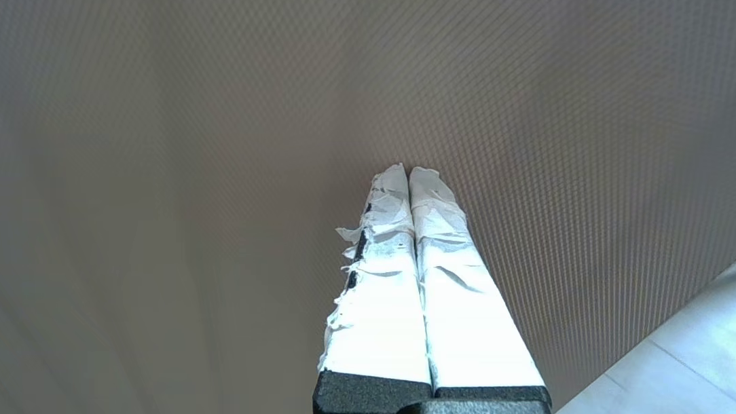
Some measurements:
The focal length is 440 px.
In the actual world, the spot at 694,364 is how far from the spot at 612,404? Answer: around 29.8 centimeters
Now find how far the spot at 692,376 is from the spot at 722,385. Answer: around 7.5 centimeters
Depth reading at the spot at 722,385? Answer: around 102.7 centimeters
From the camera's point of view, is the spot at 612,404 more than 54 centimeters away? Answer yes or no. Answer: yes
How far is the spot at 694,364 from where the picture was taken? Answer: around 105.2 centimeters
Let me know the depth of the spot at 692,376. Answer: around 102.8 centimeters
